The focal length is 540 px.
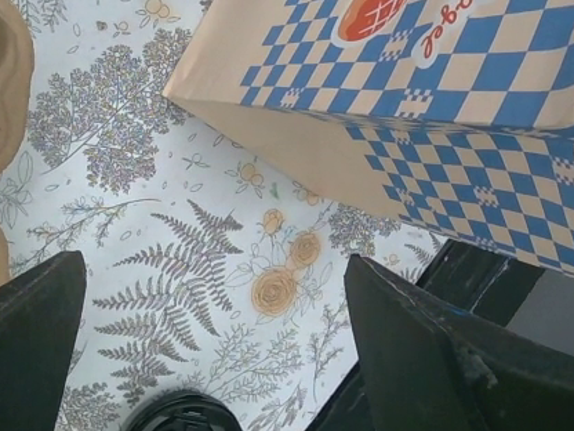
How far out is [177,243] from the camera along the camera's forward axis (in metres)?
0.382

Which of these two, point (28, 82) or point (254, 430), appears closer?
point (28, 82)

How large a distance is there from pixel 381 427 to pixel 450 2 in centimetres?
12.7

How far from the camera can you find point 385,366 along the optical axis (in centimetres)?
11.9

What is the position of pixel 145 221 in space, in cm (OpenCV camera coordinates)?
(-9.8, 0.4, 36.7)

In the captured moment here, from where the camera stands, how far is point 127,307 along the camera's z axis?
1.223ft

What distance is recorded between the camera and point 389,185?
1.065 ft

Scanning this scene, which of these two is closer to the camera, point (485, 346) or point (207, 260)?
point (485, 346)

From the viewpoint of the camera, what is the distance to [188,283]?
393 mm

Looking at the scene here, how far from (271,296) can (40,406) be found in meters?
0.323

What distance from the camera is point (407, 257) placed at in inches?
19.38

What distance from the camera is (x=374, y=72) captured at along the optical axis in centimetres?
19.2

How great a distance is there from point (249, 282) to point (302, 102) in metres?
0.225

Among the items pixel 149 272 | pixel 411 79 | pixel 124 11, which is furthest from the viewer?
pixel 149 272

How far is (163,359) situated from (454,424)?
0.339 m

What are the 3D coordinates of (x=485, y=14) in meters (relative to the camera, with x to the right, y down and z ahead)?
(0.057, -0.058, 0.162)

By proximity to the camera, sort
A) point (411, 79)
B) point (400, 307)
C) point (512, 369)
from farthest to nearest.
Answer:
1. point (411, 79)
2. point (400, 307)
3. point (512, 369)

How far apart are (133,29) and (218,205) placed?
5.29 inches

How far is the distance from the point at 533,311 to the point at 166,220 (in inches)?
16.23

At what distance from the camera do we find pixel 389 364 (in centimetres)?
11.6

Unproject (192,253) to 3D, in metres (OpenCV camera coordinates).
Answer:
(-0.069, 0.028, 0.389)

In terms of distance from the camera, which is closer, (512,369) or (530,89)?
(512,369)

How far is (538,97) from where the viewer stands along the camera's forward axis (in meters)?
0.137
